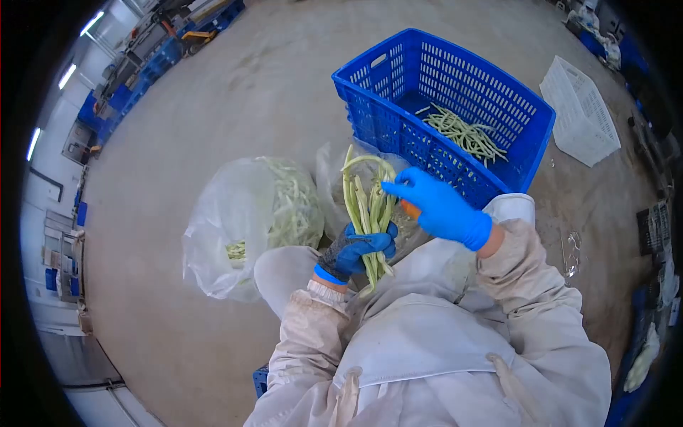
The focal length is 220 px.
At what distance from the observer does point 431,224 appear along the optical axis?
11.69 inches

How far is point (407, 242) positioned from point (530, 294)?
0.575 meters

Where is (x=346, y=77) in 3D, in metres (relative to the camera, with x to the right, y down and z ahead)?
(-0.031, -0.504, 0.627)

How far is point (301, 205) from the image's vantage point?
67.2 centimetres

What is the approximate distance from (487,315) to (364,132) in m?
0.776

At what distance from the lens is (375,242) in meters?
0.326

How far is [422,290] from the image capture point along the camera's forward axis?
1.518ft

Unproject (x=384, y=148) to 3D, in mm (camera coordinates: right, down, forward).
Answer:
(112, -306, 836)

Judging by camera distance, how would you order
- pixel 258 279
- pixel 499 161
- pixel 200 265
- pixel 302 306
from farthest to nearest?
pixel 499 161
pixel 200 265
pixel 258 279
pixel 302 306

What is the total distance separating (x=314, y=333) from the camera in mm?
311

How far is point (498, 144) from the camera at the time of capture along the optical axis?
853mm

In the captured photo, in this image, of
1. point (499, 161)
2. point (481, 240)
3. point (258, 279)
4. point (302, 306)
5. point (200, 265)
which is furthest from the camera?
point (499, 161)

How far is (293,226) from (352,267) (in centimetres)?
36.3

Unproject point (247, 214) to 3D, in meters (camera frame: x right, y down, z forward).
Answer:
(-0.234, -0.022, 0.431)

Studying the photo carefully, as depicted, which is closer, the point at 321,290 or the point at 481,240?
the point at 481,240

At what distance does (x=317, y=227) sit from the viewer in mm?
728

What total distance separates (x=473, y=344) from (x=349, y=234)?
0.248 meters

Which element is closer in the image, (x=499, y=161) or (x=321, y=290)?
(x=321, y=290)

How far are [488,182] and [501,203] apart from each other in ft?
0.331

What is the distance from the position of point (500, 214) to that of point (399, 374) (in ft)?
1.231

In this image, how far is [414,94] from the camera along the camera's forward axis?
1.013m

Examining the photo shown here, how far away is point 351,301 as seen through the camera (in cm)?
45.8

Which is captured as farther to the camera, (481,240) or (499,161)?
(499,161)
